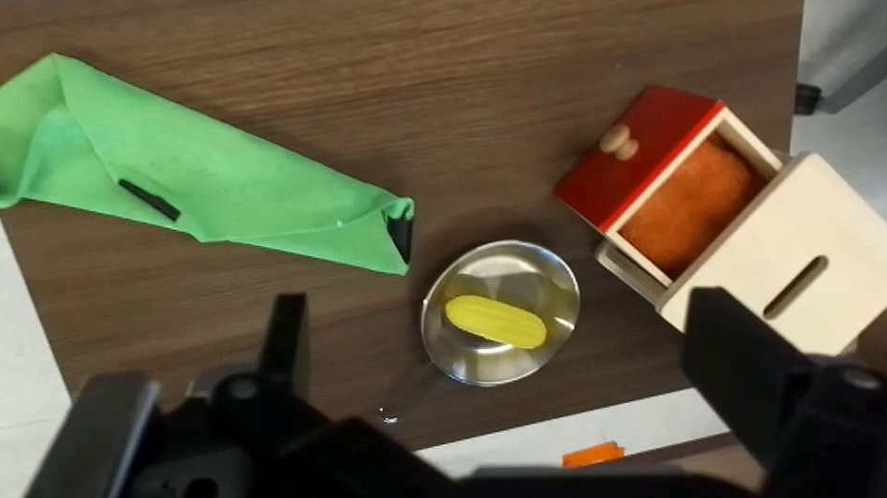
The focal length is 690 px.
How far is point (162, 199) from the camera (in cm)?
52.4
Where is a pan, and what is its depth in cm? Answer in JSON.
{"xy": [554, 301], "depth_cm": 60.5}
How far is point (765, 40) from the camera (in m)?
0.553
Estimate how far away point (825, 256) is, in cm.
49.5
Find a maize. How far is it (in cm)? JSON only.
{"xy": [496, 322], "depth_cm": 60.2}
